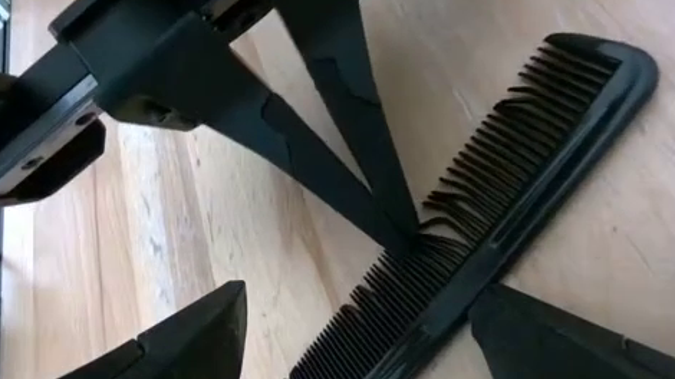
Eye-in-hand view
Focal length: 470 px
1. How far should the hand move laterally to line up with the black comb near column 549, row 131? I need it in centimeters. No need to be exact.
Right 5 cm.
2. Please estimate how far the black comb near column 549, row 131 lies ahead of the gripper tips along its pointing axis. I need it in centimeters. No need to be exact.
About 3 cm.
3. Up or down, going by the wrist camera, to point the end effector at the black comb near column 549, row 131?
Up.
